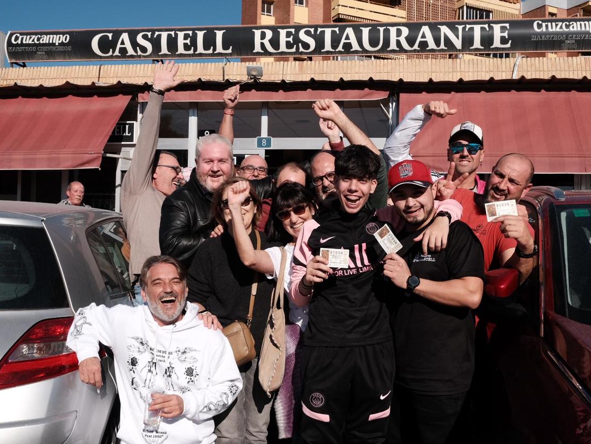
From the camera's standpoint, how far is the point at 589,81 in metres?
8.98

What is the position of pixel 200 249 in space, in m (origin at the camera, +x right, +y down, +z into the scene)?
(-0.57, 0.17, 3.15)

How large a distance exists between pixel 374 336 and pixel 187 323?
0.96 meters

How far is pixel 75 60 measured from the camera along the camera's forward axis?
1144cm

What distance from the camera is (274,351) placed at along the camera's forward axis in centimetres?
297

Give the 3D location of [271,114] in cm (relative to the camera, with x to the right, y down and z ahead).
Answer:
(-48, -212, 1046)

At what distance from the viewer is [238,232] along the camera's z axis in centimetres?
285

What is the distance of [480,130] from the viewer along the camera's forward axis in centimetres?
366

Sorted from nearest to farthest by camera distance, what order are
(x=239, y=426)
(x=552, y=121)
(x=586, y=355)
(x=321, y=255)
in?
(x=586, y=355)
(x=321, y=255)
(x=239, y=426)
(x=552, y=121)

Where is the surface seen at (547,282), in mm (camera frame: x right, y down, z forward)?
(1238, 295, 2612)

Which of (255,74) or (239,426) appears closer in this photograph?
(239,426)

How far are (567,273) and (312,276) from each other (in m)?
1.25

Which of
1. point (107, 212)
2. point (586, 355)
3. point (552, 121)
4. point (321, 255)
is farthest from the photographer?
point (552, 121)

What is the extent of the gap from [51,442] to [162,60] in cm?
1017

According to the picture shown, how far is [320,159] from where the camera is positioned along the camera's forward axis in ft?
11.8

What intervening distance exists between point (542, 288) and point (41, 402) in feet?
7.89

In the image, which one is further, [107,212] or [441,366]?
[107,212]

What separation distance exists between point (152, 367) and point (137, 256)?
152 centimetres

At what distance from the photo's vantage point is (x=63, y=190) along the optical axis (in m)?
11.3

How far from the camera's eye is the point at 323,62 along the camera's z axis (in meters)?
10.5

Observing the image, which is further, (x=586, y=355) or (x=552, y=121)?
(x=552, y=121)

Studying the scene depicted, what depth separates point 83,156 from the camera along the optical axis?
921 cm

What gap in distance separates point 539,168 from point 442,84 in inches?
85.1
